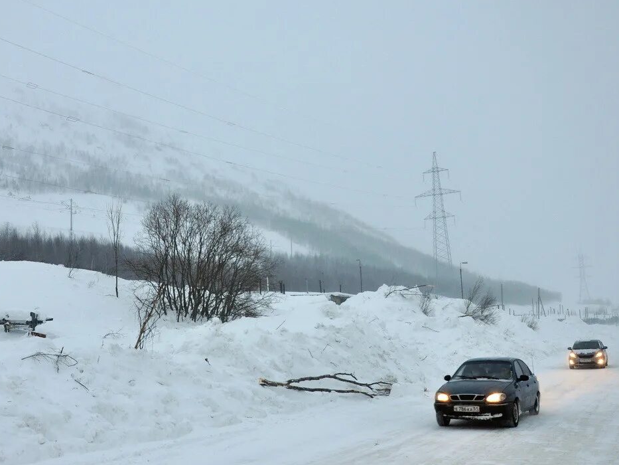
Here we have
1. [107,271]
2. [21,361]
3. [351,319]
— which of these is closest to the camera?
[21,361]

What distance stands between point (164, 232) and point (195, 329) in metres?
18.6

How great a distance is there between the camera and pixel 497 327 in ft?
154

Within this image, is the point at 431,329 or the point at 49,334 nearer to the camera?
the point at 49,334

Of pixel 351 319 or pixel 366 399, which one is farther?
pixel 351 319

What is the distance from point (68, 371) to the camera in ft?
41.8

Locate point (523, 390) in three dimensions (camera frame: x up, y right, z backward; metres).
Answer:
(-3.58, 4.83, -15.03)

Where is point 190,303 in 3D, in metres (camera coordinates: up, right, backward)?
(-4.37, -7.31, -39.09)

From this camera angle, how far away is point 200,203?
43.8 meters

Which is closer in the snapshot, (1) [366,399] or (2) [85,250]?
(1) [366,399]

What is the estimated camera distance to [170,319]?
3869 centimetres

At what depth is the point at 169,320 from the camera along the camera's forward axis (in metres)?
38.5

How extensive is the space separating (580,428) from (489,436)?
7.62 feet

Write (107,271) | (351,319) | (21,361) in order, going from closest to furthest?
(21,361) → (351,319) → (107,271)

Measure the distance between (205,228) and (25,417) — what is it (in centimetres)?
3056

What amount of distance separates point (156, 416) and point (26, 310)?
22764mm

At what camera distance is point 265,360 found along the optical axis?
718 inches

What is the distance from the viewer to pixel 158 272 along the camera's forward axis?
3702 centimetres

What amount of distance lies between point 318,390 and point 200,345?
3476 mm

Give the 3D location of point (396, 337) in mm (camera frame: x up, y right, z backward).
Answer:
(-4928, 4063, -30845)

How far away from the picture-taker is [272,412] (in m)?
15.3

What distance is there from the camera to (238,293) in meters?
39.6

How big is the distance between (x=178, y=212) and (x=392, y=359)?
21162 millimetres
